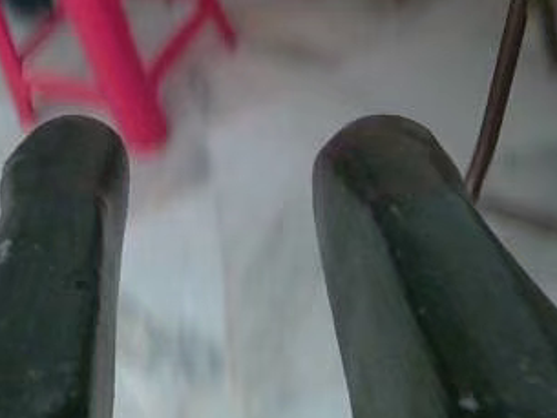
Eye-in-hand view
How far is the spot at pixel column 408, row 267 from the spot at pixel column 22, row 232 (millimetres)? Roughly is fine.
Approximately 38 mm.
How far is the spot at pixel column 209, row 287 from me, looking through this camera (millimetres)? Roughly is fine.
Approximately 1032 mm.
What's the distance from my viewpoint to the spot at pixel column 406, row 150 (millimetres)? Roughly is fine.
Approximately 97 mm.
